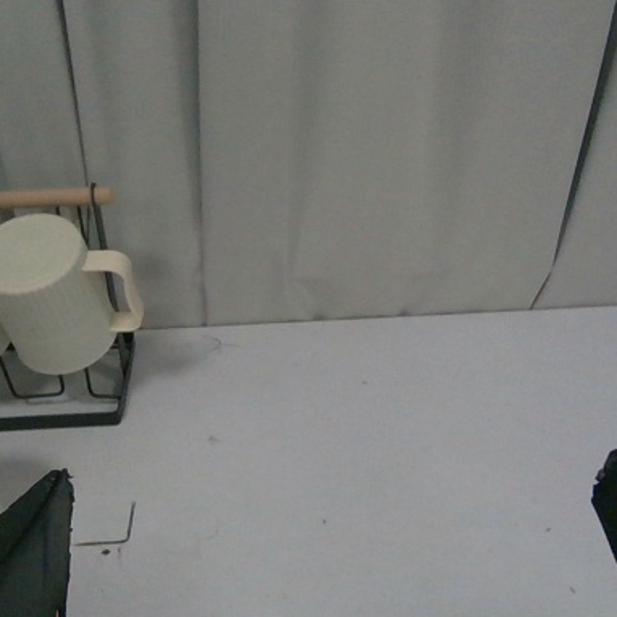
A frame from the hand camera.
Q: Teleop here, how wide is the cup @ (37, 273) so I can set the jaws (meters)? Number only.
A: 0.094
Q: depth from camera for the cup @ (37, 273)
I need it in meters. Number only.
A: 0.422
